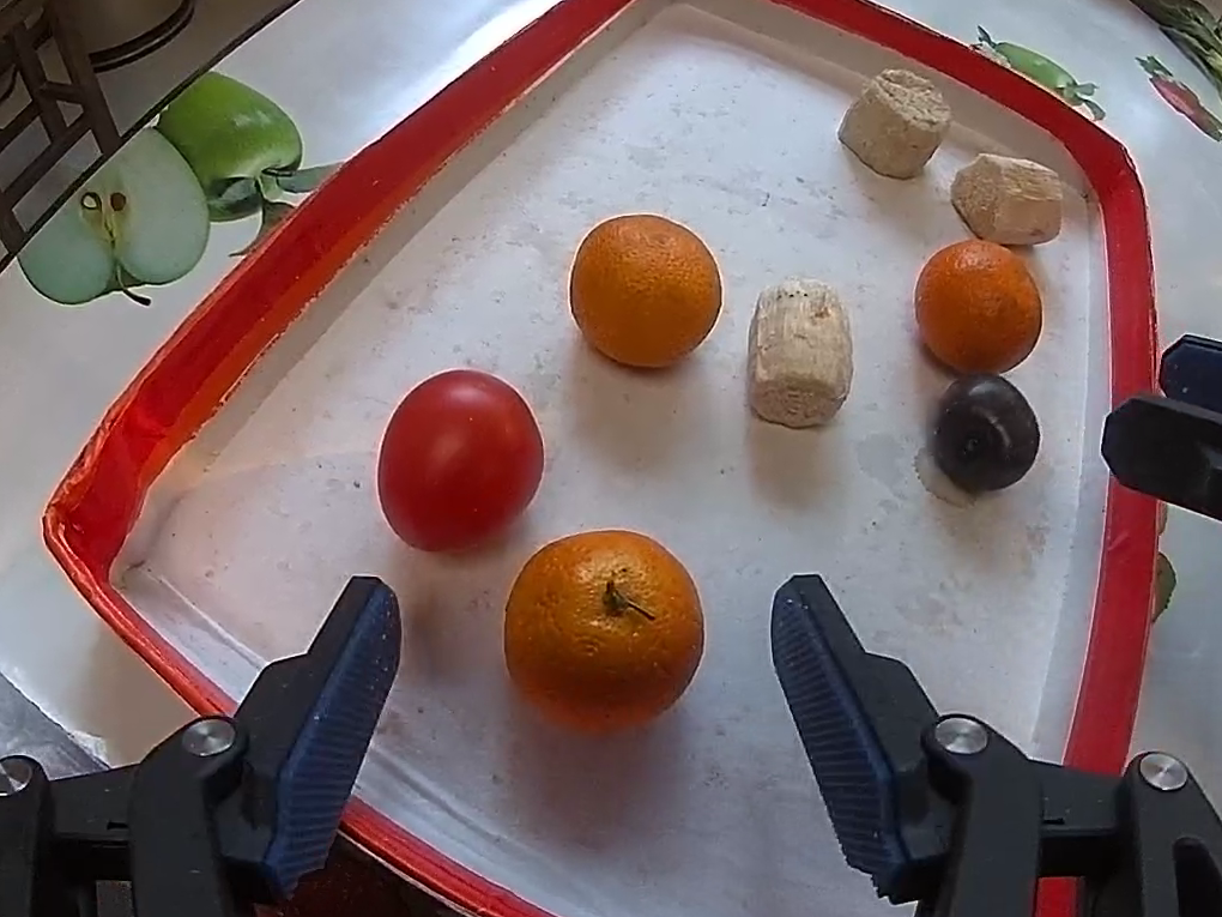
Question: If the picture were rotated 90 degrees to the right, would the dark plum sit above or below the red tomato at x=460, y=458?
Answer: below

Question: Would the dark plum be on the left or right hand side of a person looking over the camera's shoulder?
Answer: right

Question: If you guide a person sharing the camera's view toward the red-rimmed white tray at x=1131, y=284 by clock directions, with 12 straight ahead, is it closer to 9 o'clock or 3 o'clock?
Answer: 3 o'clock

